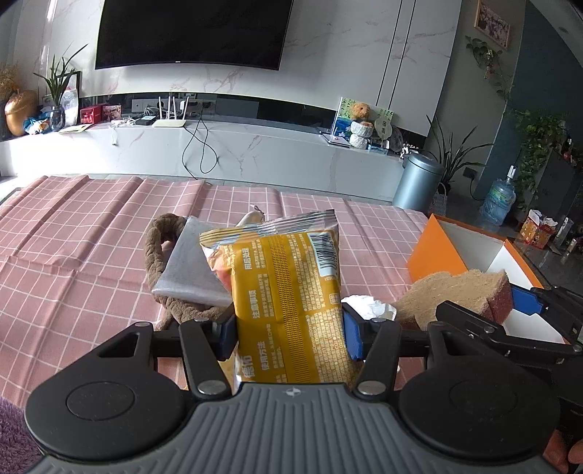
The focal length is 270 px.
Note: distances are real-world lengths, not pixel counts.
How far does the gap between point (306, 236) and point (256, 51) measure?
155.9 centimetres

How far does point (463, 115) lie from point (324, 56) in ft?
3.974

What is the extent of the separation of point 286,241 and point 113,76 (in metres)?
1.949

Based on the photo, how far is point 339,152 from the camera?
1547 mm

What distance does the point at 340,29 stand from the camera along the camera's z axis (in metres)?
1.281

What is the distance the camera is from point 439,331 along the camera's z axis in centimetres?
8.5

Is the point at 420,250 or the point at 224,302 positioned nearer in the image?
the point at 224,302

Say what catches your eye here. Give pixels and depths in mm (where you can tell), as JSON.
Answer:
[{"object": "yellow snack packet", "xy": [288, 292], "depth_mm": 134}, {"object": "pink checked tablecloth", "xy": [73, 262], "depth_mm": 319}, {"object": "brown braided rope", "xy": [155, 251]}]

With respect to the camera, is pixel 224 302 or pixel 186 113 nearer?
pixel 224 302

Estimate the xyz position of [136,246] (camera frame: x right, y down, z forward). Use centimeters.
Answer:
(-25.5, 0.3, 39.2)

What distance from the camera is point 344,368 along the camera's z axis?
4.69 inches

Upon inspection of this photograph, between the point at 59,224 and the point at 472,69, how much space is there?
2.514 meters

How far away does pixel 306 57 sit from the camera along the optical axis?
54.52 inches

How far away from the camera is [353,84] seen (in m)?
1.518

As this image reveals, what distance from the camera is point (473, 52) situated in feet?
4.445

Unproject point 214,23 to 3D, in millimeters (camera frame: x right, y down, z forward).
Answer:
(-444, -1238, 1101)

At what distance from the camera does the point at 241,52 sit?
1241 mm

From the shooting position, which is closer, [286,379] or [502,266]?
[286,379]
